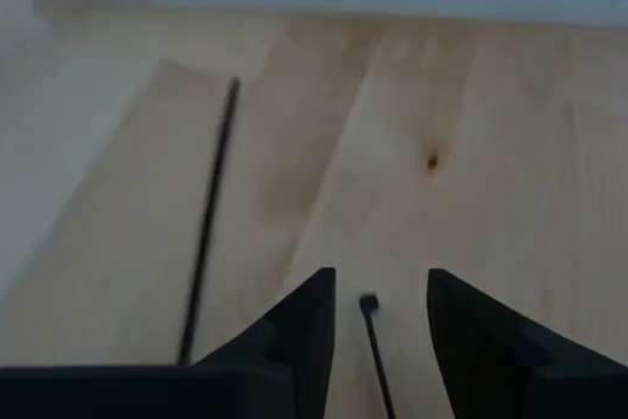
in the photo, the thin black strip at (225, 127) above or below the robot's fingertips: Above
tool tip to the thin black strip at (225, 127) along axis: 67mm
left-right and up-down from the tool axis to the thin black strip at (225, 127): Left: 60mm / up: 34mm
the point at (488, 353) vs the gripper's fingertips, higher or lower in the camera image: Lower
